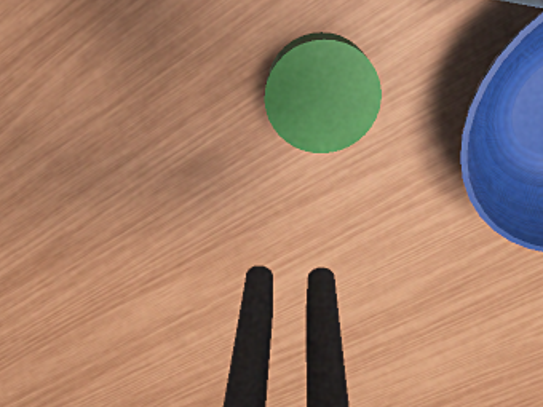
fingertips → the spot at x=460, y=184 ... 17 cm
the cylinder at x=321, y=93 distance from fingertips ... 11 cm
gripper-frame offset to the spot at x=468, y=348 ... Right: 13 cm, then down: 17 cm, then forward: 13 cm
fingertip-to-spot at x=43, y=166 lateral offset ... Left: 15 cm
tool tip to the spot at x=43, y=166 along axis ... 13 cm
